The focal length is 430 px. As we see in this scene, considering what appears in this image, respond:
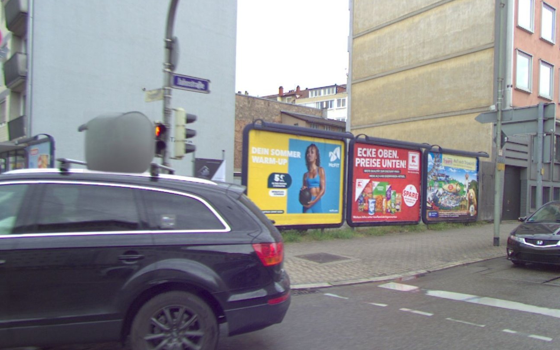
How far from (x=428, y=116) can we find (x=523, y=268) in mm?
14540

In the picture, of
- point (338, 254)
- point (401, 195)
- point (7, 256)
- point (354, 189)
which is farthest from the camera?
point (401, 195)

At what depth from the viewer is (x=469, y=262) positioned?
979 centimetres

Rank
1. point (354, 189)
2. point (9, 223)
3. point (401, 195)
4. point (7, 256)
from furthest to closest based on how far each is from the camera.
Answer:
point (401, 195)
point (354, 189)
point (9, 223)
point (7, 256)

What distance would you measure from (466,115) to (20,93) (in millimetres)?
22479

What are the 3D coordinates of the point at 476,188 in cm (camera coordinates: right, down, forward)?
(835, 55, 1795)

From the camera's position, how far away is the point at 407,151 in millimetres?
15384

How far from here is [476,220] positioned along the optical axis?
17.9 metres

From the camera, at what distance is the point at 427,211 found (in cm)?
1595

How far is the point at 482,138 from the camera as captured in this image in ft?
65.7

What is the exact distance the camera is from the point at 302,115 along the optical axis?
189ft

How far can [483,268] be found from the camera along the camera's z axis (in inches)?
356

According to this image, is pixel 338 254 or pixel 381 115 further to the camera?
pixel 381 115

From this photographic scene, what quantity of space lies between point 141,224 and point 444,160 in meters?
15.0

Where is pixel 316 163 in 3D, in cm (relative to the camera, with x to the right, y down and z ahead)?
(112, -33, 1295)

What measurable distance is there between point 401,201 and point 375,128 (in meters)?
11.0

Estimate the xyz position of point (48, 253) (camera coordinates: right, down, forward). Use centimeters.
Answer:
(-182, 60, 343)

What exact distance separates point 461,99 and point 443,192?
6624 millimetres

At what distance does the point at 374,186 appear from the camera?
14.4m

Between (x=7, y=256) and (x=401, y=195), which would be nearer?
(x=7, y=256)

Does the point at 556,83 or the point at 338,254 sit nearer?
the point at 338,254

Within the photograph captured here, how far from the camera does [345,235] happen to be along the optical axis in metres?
13.4

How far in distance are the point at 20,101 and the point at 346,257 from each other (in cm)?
2029
